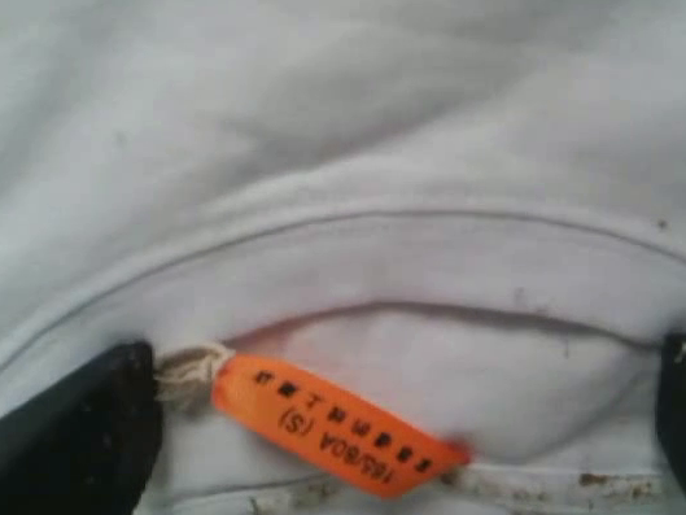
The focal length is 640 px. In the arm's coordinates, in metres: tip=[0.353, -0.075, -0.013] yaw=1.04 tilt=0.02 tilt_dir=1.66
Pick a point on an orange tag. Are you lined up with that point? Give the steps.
Orange tag: pixel (331, 424)
Where the gripper would land: (408, 382)
Gap right in the picture ≈ -0.013 m
Gap up in the picture ≈ -0.001 m
Picture right, in the arm's axes = (cos(yaw), sin(yaw)) = (cos(1.04), sin(1.04)) = (0.506, 0.862)
Picture up, in the arm's axes = (-sin(yaw), cos(yaw)) = (-0.862, 0.506)
Move = gap right * picture right + gap up * picture up = -0.013 * (0.506, 0.862) + (-0.001) * (-0.862, 0.506) = (-0.006, -0.012) m
Target = tip + move = (0.353, -0.075) + (-0.006, -0.012) = (0.347, -0.087) m
Length of the move = sqrt((-0.006)^2 + (-0.012)^2) = 0.013 m
Lined up (within 0.02 m)? 0.013 < 0.02, so yes
